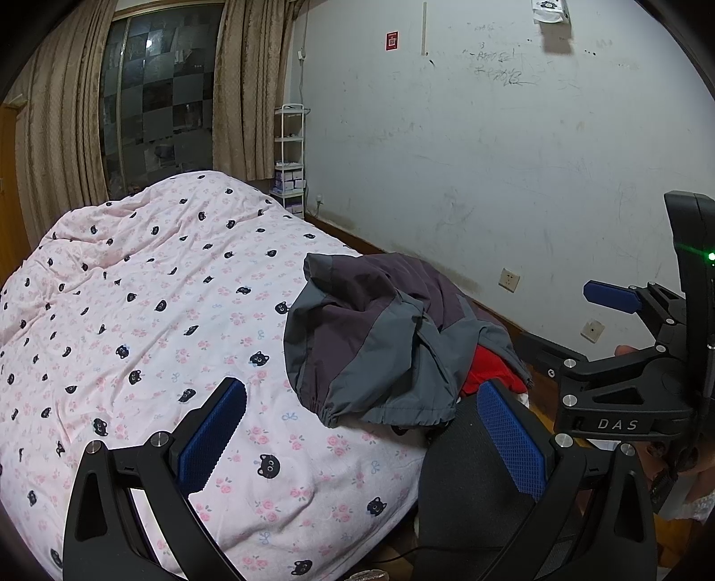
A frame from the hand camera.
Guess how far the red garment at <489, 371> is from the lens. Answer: 39 centimeters.
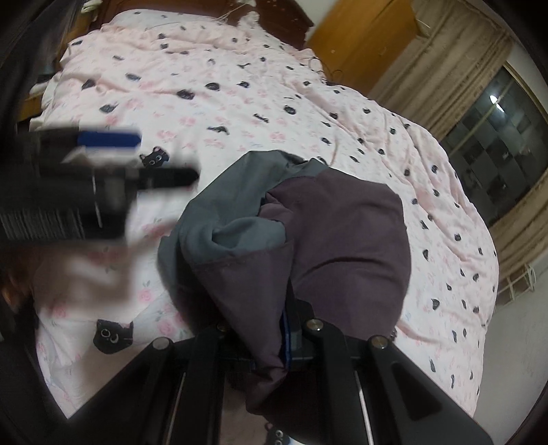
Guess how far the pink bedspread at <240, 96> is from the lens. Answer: 38 centimeters.
